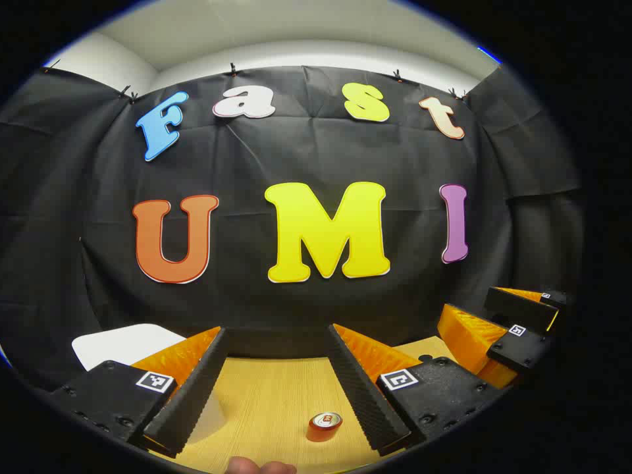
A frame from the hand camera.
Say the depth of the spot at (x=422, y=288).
In camera coordinates, the spot at (x=422, y=288) has a depth of 583 millimetres.

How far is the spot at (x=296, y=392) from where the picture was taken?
The spot at (x=296, y=392) appears at a camera distance of 422 millimetres.

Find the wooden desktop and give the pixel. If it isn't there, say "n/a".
(x=262, y=394)

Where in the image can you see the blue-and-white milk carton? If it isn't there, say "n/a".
n/a

